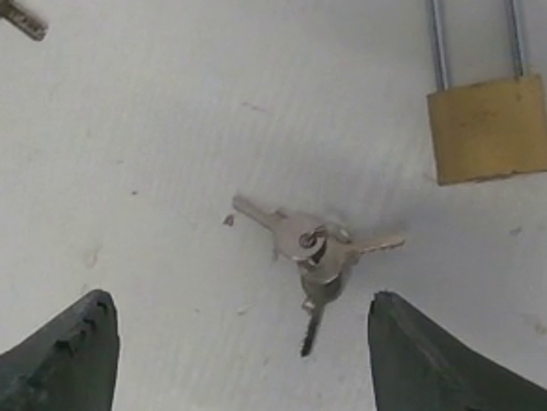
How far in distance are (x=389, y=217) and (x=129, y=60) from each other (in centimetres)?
10.0

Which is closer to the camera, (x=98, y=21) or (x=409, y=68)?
(x=409, y=68)

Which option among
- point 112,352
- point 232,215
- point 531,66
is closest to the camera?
point 112,352

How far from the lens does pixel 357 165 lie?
0.219 meters

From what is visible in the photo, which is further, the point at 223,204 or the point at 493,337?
the point at 223,204

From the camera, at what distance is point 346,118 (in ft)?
0.720

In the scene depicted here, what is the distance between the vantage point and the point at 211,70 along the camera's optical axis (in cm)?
23.2

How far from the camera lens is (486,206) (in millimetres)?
208

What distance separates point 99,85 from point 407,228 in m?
0.113

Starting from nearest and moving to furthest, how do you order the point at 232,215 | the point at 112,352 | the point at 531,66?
the point at 112,352, the point at 531,66, the point at 232,215

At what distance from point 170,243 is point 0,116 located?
8.0cm

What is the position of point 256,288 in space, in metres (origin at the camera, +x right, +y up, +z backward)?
(-0.006, -0.026, -0.230)

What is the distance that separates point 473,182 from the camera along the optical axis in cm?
20.3

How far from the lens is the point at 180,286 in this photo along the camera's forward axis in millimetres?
239

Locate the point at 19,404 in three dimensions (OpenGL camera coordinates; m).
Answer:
(-0.031, -0.024, -0.086)

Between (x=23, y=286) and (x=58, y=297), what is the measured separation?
1.5 cm

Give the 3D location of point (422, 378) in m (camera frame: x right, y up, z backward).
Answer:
(0.021, -0.025, -0.105)

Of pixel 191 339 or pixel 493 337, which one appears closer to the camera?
pixel 493 337

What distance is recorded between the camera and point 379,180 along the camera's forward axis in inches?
8.54

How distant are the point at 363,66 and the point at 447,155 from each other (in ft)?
0.127

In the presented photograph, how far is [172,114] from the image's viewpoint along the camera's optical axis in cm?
23.7

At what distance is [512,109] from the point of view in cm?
19.3

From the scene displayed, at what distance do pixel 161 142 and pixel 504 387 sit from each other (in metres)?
0.165
